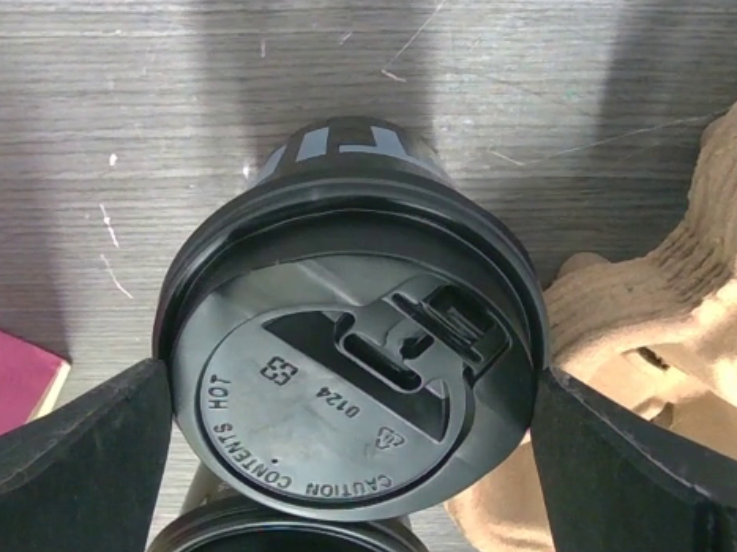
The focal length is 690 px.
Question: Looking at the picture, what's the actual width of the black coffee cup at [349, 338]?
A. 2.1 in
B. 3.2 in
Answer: B.

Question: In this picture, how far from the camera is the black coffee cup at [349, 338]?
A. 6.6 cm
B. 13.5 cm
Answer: B.

